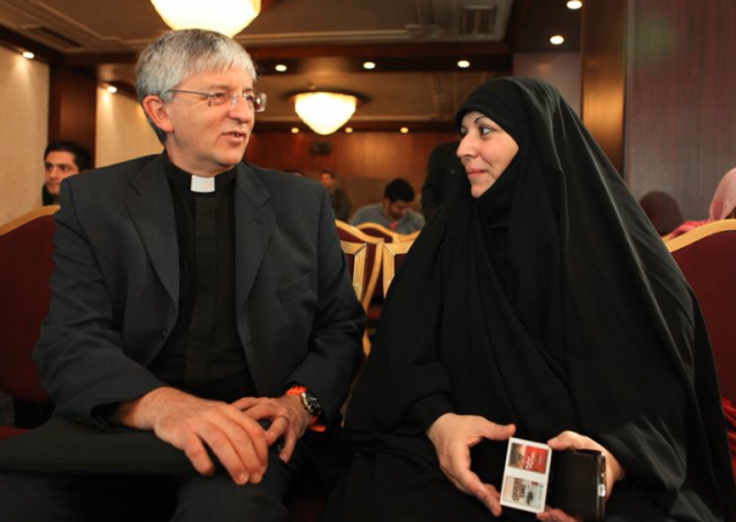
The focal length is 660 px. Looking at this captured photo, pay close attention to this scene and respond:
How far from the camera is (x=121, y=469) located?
1.14 meters

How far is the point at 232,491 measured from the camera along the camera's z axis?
3.92 ft

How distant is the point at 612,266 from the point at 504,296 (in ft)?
0.78

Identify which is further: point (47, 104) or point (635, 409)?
point (47, 104)

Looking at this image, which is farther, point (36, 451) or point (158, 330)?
point (158, 330)

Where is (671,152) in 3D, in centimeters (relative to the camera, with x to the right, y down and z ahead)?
(141, -51, 308)

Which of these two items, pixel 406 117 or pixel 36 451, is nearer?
pixel 36 451

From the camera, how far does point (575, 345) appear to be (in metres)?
1.35

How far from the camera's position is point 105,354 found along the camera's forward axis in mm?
1411

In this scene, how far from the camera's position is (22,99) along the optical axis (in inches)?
329

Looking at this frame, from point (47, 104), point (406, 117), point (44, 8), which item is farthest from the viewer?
point (406, 117)

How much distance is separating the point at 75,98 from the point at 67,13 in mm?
2201

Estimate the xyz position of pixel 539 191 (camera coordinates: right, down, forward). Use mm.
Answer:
(380, -154, 1459)

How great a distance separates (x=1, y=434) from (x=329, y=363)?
889mm

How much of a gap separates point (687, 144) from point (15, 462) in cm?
297

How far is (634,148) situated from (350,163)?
11034 millimetres

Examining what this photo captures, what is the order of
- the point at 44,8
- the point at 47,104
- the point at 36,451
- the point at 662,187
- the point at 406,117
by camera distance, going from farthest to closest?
the point at 406,117 > the point at 47,104 > the point at 44,8 > the point at 662,187 > the point at 36,451

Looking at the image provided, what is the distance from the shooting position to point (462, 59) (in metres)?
7.87

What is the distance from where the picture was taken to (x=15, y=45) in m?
7.72

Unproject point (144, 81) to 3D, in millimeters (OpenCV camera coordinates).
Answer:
(-574, -461, 1691)

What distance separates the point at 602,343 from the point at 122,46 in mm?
8143

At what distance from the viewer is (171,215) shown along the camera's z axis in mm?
1623

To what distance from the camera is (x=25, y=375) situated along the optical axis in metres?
1.92
